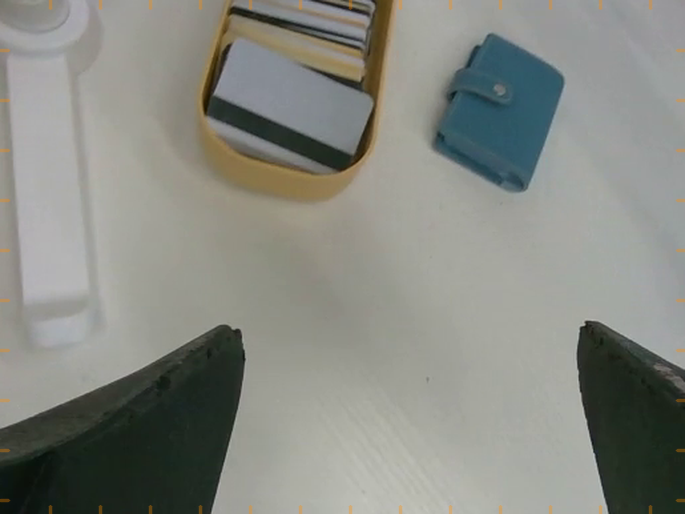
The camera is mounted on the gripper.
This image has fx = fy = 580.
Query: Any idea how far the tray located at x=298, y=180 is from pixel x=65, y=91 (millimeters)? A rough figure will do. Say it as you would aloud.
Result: one hundred thirty-three millimetres
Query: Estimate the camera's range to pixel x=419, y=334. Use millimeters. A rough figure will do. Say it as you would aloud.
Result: three hundred fifty-four millimetres
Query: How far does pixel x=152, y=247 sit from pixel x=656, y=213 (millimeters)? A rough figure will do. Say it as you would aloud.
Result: three hundred seventy millimetres
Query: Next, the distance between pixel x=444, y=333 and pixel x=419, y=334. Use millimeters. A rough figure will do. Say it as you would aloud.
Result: seventeen millimetres
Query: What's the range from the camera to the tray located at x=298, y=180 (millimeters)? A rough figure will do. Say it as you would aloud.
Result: three hundred twenty-seven millimetres
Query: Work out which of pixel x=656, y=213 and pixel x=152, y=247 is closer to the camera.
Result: pixel x=152, y=247
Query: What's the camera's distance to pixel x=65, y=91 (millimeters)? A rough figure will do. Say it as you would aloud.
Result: three hundred thirty-two millimetres
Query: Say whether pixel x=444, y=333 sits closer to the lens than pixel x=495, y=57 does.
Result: yes
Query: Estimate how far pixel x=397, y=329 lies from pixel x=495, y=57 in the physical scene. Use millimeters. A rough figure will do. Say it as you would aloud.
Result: two hundred fifteen millimetres
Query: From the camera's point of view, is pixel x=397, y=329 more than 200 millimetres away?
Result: yes
